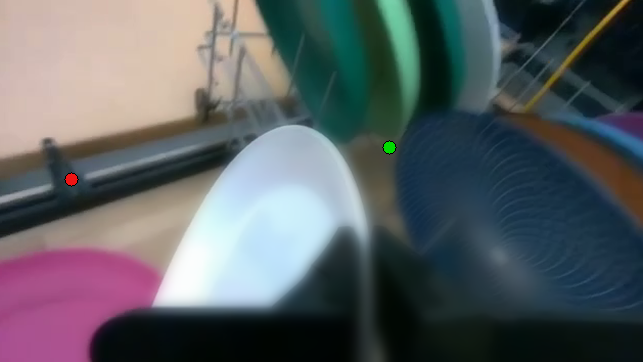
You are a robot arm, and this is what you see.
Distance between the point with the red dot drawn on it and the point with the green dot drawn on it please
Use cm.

Approx. 40.0 centimetres

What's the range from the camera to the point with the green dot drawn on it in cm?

Approx. 51.2 centimetres

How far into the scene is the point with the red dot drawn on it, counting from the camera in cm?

Approx. 31.1 centimetres

